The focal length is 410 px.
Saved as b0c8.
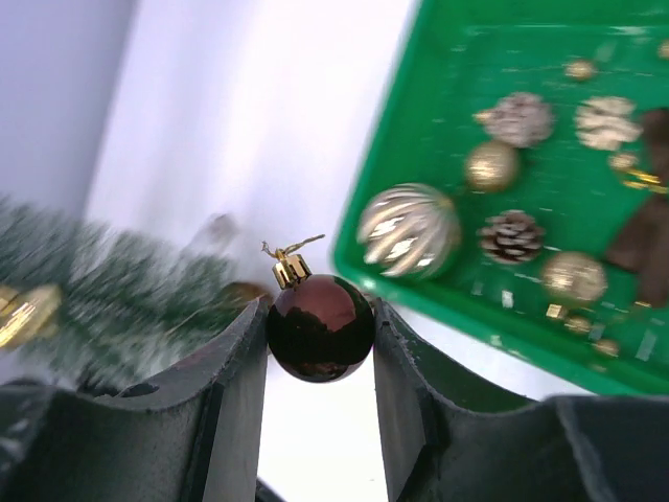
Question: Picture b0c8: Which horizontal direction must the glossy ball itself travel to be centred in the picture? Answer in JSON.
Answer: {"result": "left"}

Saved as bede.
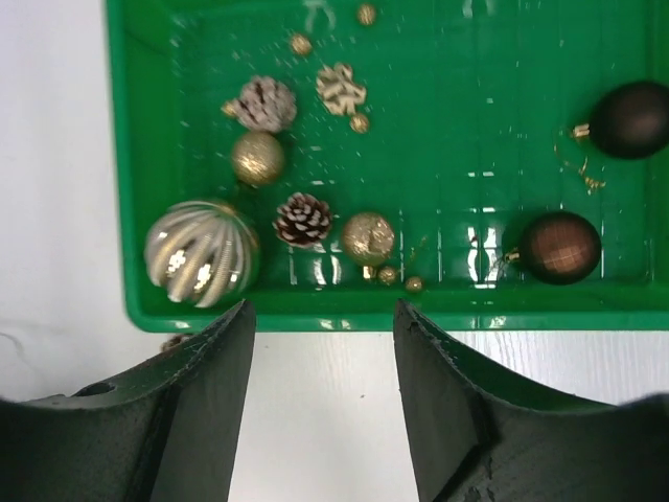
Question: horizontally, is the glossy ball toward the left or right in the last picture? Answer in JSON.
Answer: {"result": "right"}

